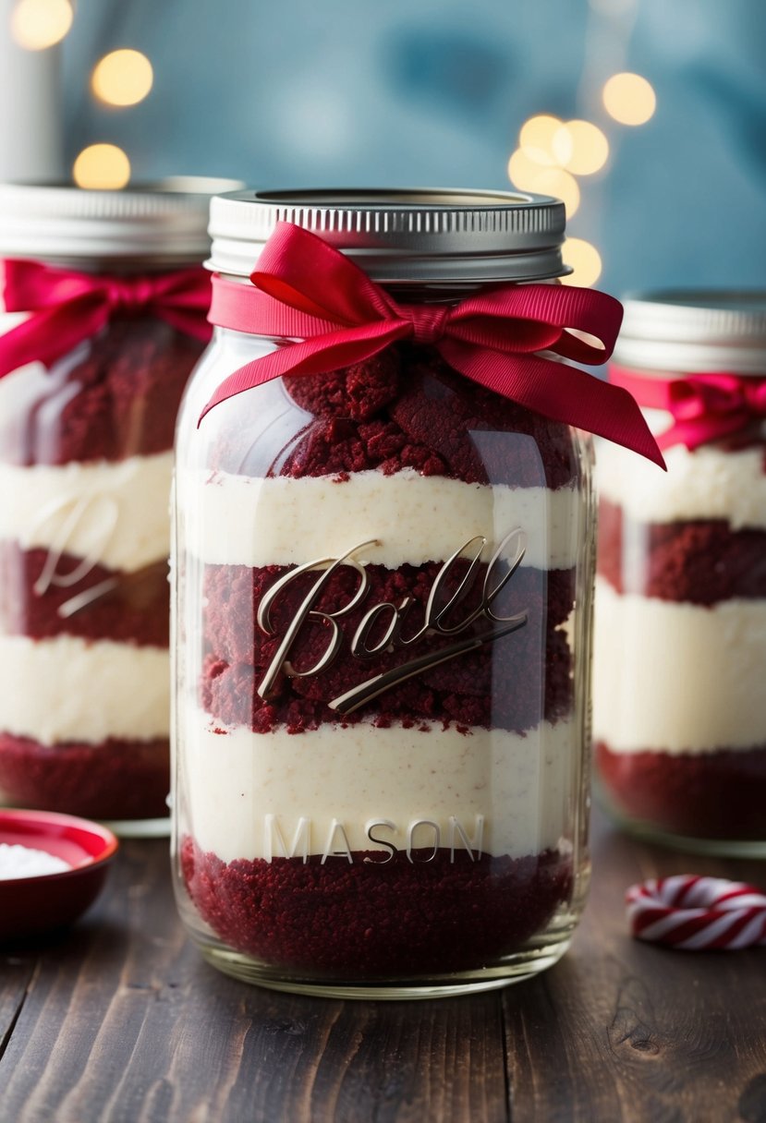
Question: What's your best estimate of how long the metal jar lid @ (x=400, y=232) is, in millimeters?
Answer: approx. 75 mm

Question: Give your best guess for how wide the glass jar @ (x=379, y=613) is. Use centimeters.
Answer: approx. 9.0 cm

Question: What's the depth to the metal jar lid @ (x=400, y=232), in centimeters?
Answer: approx. 50.7 cm

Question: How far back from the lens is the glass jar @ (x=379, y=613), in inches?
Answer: approx. 20.1 in

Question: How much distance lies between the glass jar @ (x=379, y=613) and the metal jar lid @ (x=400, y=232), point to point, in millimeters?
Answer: approx. 82 mm

